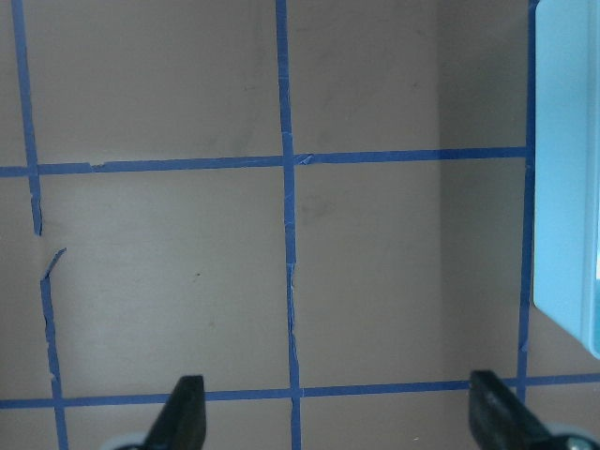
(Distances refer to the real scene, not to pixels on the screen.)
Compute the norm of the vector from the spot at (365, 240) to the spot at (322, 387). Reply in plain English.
Estimated: 163 mm.
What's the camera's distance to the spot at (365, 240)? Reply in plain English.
About 437 mm.
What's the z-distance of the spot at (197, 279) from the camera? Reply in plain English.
The camera is 438 mm from the spot at (197, 279).
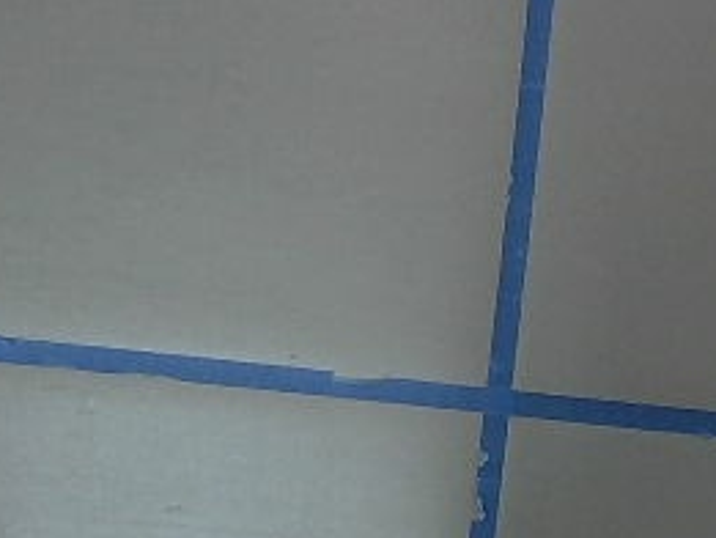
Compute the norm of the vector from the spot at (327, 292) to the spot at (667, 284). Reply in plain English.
Estimated: 132 mm.
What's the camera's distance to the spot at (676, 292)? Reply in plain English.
About 489 mm.
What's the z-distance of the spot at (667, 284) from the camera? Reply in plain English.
The camera is 489 mm from the spot at (667, 284).
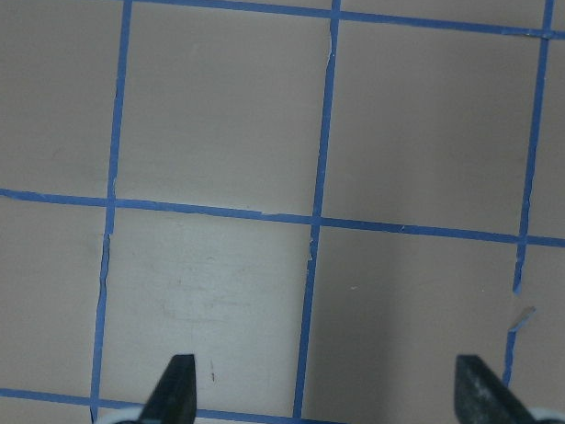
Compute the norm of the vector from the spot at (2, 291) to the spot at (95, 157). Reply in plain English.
Estimated: 196 mm.
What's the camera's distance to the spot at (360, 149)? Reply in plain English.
About 496 mm.
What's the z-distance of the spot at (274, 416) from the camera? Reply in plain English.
The camera is 509 mm from the spot at (274, 416).
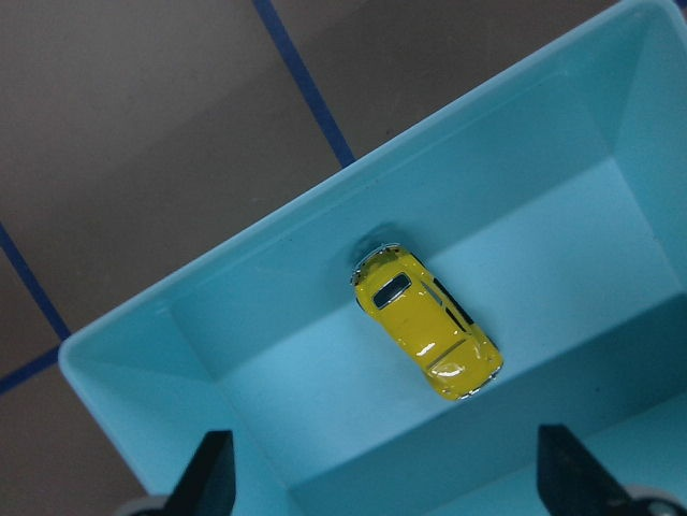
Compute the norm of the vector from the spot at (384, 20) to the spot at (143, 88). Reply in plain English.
Estimated: 162 mm.
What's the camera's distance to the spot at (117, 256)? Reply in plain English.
About 346 mm.
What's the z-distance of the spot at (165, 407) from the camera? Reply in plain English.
The camera is 303 mm from the spot at (165, 407).
